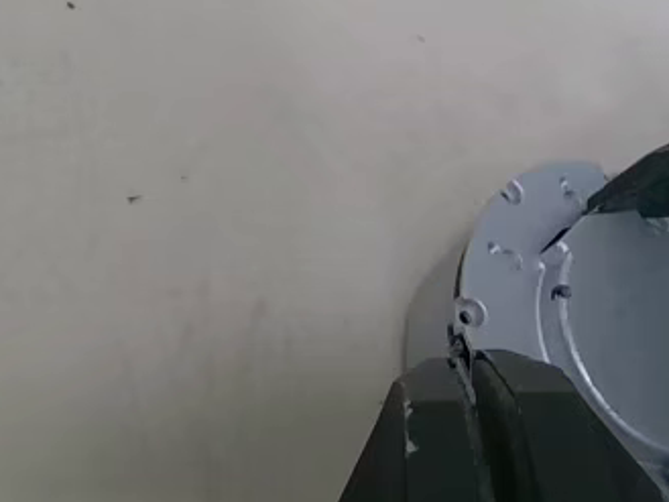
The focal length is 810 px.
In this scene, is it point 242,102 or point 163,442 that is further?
point 242,102

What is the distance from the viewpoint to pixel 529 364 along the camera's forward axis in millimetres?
87

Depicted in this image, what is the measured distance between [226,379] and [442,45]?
0.405 feet

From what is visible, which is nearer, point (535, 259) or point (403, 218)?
point (535, 259)

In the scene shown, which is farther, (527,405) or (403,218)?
(403,218)

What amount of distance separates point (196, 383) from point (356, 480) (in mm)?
101

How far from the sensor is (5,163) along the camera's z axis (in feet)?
0.57

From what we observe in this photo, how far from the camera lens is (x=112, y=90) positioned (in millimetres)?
191

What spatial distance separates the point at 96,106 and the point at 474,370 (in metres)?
0.13

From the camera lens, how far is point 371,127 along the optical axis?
0.21 meters

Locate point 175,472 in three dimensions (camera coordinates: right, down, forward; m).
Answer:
(-0.031, 0.044, 0.160)

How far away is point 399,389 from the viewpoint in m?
0.08

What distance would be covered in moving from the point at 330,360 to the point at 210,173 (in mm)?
52

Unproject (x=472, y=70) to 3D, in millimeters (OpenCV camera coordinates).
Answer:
(41, -54, 240)

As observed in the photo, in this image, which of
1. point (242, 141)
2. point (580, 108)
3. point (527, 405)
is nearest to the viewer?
point (527, 405)

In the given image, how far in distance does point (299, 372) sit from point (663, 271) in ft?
0.28

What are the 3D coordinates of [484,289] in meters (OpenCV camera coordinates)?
(0.029, 0.008, 0.154)

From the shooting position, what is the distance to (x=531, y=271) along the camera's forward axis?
0.525 ft

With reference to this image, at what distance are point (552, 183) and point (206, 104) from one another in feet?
0.28

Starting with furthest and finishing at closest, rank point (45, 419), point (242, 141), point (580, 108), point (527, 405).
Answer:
point (580, 108) > point (242, 141) > point (45, 419) > point (527, 405)

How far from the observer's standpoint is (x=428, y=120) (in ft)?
0.73

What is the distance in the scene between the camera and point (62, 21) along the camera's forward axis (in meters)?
0.19

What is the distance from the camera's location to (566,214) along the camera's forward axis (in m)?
0.18
